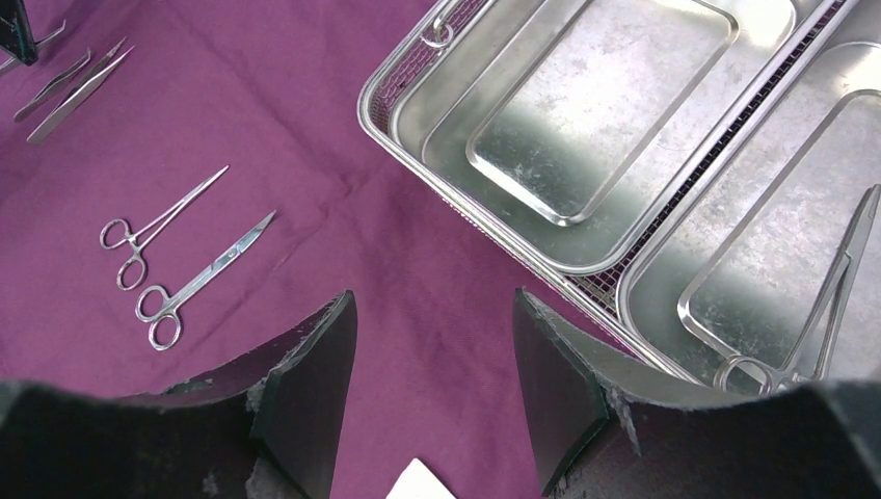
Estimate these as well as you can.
what depth is the slim steel scissor-handled instrument at (130, 238) at
Answer in a sentence.
The camera is 14.2 in from the slim steel scissor-handled instrument at (130, 238).
If the gripper were to line up with the slim steel scissor-handled instrument at (130, 238), would it shift left or right? Answer in a sentence.
I'm going with left.
How much more forward travel do the fingers need to be level with the tray at (723, 280)? Tell me briefly.
Approx. 2.5 in.
